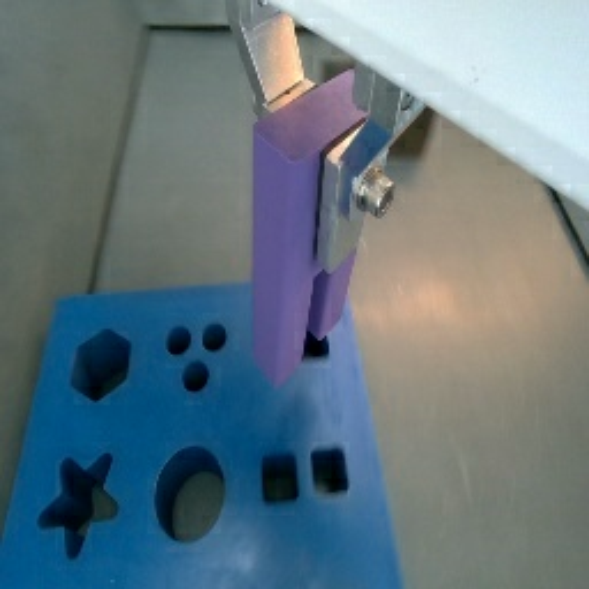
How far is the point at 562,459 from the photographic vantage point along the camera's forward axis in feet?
0.968

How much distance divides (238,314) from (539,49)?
0.238m

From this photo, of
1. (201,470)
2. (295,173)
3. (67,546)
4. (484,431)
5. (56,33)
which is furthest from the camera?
(56,33)

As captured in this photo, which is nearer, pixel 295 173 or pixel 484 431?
pixel 295 173

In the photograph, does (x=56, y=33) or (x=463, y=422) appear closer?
(x=463, y=422)

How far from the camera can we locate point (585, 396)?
321mm

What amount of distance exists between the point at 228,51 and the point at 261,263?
47.1 cm

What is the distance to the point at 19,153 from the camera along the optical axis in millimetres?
318

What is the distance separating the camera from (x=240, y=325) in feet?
0.909

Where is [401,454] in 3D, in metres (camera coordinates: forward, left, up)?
(0.291, -0.092, -0.096)

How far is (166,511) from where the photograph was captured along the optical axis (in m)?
0.244

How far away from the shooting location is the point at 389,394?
12.30 inches

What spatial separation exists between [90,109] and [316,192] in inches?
15.07

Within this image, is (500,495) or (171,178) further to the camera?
(171,178)

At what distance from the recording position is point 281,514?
221 millimetres

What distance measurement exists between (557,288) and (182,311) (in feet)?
1.230

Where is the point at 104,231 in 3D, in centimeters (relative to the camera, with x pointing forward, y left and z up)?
(37.4, 19.1, 5.2)

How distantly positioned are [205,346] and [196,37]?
1.408 ft

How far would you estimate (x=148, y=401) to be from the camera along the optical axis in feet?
0.812

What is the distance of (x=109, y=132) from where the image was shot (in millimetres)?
414

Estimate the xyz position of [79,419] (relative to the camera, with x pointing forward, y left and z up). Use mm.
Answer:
(240, 140, -62)

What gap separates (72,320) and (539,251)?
460 millimetres

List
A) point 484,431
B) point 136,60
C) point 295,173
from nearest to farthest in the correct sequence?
1. point 295,173
2. point 484,431
3. point 136,60
